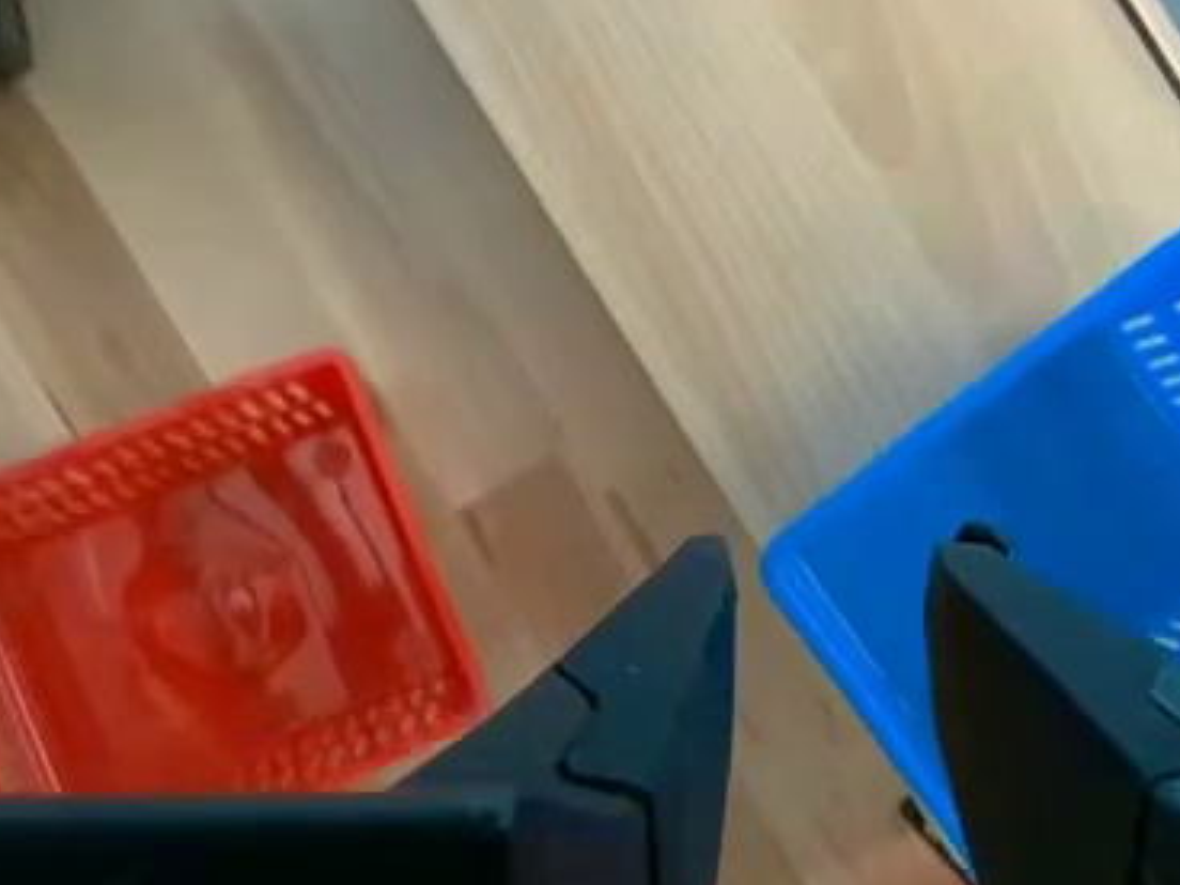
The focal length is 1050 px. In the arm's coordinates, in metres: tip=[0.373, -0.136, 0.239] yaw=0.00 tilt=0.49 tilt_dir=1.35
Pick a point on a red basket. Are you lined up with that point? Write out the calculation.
Red basket: pixel (142, 604)
Spot straight below the gripper: (684, 539)
Offset right in the picture ≈ -0.170 m
Offset up in the picture ≈ -0.021 m
Picture right, in the arm's axes = (cos(yaw), sin(yaw)) = (cos(0.00), sin(0.00)) = (1.000, 0.000)
Picture up, in the arm's axes = (-sin(yaw), cos(yaw)) = (0.000, 1.000)
Move = offset right × picture right + offset up × picture up = -0.170 × (1.000, 0.000) + (-0.021) × (0.000, 1.000) = (-0.170, -0.021) m
Target = tip + move = (0.373, -0.136) + (-0.170, -0.021) = (0.203, -0.157) m
Distance to move = √((-0.170)² + (-0.021)²) = 0.171 m
Lined up (within 0.02 m)? 0.171 ≥ 0.02, so no
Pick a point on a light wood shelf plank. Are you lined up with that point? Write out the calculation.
Light wood shelf plank: pixel (751, 40)
Spot straight below the gripper: (684, 539)
Offset right in the picture ≈ 0.016 m
Offset up in the picture ≈ 0.154 m
Picture right, in the arm's axes = (cos(yaw), sin(yaw)) = (cos(0.00), sin(0.00)) = (1.000, 0.000)
Picture up, in the arm's axes = (-sin(yaw), cos(yaw)) = (0.000, 1.000)
Move = offset right × picture right + offset up × picture up = 0.016 × (1.000, 0.000) + 0.154 × (0.000, 1.000) = (0.016, 0.154) m
Target = tip + move = (0.373, -0.136) + (0.016, 0.154) = (0.389, 0.018) m
Distance to move = √(0.016² + 0.154²) = 0.155 m
Lined up (within 0.02 m)? 0.155 ≥ 0.02, so no
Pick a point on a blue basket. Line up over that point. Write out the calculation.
Blue basket: pixel (1101, 511)
Spot straight below the gripper: (684, 539)
Offset right in the picture ≈ 0.131 m
Offset up in the picture ≈ 0.009 m
Picture right, in the arm's axes = (cos(yaw), sin(yaw)) = (cos(0.00), sin(0.00)) = (1.000, 0.000)
Picture up, in the arm's axes = (-sin(yaw), cos(yaw)) = (0.000, 1.000)
Move = offset right × picture right + offset up × picture up = 0.131 × (1.000, 0.000) + 0.009 × (0.000, 1.000) = (0.131, 0.009) m
Target = tip + move = (0.373, -0.136) + (0.131, 0.009) = (0.504, -0.127) m
Distance to move = √(0.131² + 0.009²) = 0.131 m
Lined up already (within 0.02 m)? 0.131 ≥ 0.02, so no
